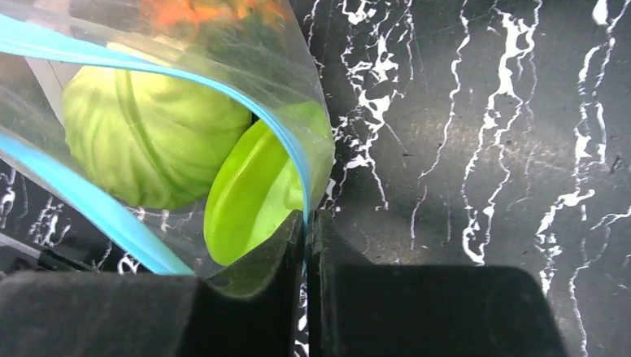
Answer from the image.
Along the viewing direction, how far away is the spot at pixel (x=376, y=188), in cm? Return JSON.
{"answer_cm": 30.1}

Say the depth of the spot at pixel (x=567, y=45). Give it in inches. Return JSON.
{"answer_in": 9.9}

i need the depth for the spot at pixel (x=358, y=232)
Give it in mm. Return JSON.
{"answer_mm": 306}

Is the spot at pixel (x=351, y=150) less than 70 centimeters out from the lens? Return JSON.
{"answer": true}

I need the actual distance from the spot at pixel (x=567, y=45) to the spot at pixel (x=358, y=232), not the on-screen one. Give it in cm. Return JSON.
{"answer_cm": 21.6}

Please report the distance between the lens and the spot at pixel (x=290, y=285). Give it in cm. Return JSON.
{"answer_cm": 10.4}

